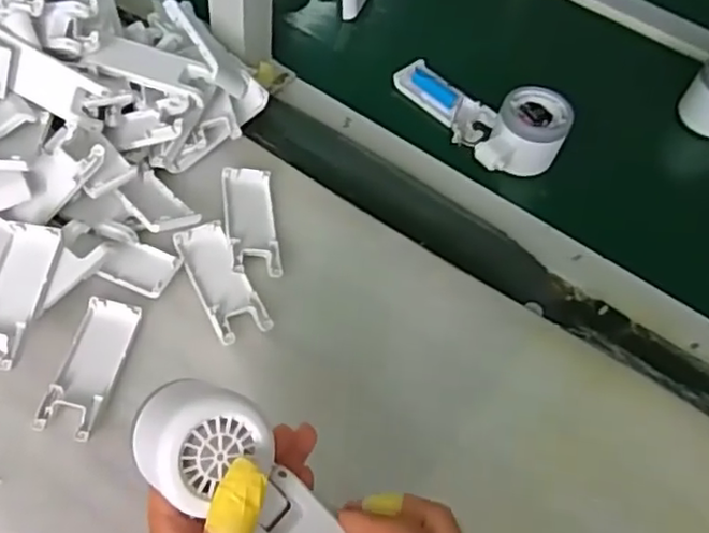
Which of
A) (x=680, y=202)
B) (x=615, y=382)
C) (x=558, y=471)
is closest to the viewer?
(x=558, y=471)

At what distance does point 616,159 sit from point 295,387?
0.448 m

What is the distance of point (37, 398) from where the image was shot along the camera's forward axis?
0.435 m

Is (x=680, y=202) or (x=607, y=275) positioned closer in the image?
(x=607, y=275)

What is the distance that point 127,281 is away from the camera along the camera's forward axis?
1.629 feet

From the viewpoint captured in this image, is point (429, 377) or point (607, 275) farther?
point (607, 275)

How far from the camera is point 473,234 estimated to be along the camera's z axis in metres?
0.560

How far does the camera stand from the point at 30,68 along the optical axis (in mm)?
515

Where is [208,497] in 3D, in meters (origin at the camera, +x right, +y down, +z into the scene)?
(-0.066, 0.104, 0.298)

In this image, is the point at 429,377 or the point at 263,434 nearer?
the point at 263,434

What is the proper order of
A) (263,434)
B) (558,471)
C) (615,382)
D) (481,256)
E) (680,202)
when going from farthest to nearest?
(680,202)
(481,256)
(615,382)
(558,471)
(263,434)

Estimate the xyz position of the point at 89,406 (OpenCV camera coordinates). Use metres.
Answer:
(-0.174, 0.092, 0.432)

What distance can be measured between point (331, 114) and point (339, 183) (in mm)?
82

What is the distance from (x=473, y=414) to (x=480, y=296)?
0.314ft

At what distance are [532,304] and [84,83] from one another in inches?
14.98

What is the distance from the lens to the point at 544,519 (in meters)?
0.434

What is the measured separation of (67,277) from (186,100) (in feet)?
0.570

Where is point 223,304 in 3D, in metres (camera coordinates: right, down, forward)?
(-0.096, 0.028, 0.499)

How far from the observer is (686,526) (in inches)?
17.63

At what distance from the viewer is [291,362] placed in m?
0.484

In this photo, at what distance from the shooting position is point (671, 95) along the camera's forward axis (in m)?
0.703

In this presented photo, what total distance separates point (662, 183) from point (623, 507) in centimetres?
38.5

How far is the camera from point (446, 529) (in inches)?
12.93
